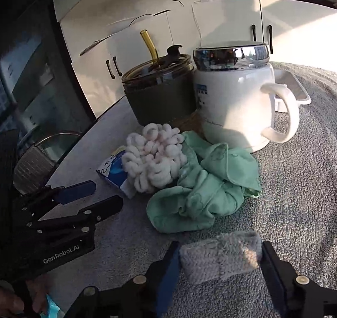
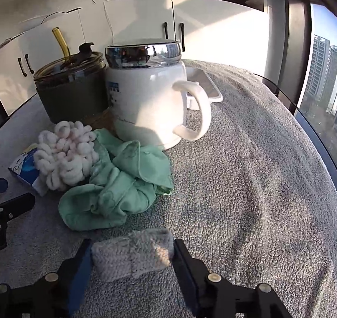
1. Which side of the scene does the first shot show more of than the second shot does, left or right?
left
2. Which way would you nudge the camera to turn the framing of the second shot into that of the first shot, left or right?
left
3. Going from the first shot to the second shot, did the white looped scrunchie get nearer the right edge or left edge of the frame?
left edge
